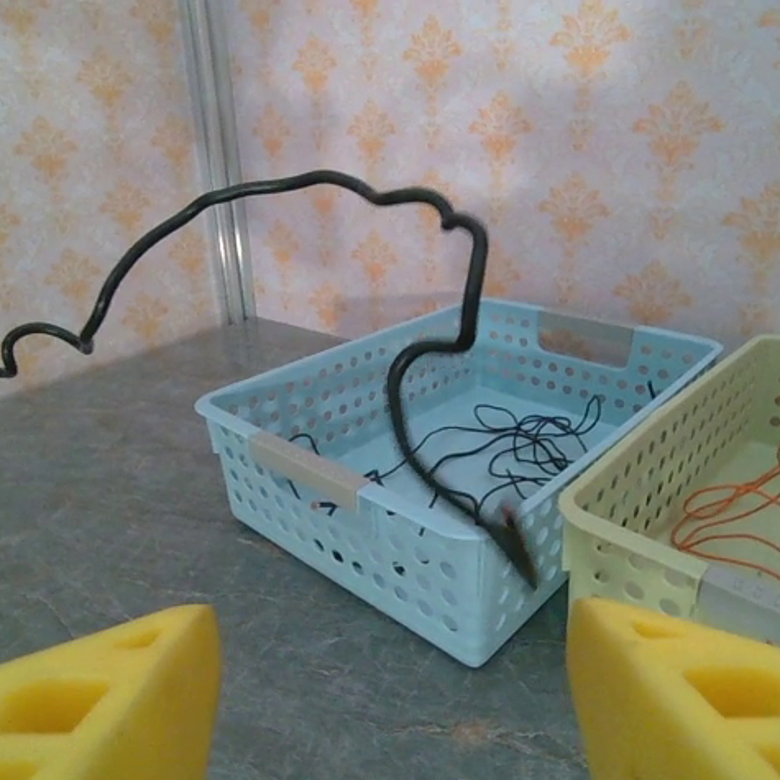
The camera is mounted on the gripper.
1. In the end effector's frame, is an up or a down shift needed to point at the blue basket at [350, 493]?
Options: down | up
down
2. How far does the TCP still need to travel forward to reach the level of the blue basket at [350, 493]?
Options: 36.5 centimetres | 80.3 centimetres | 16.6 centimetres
16.6 centimetres
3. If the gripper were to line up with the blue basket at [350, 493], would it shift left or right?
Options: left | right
left
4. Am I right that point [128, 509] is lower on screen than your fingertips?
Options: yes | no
no
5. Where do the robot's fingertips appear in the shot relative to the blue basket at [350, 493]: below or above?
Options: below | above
below
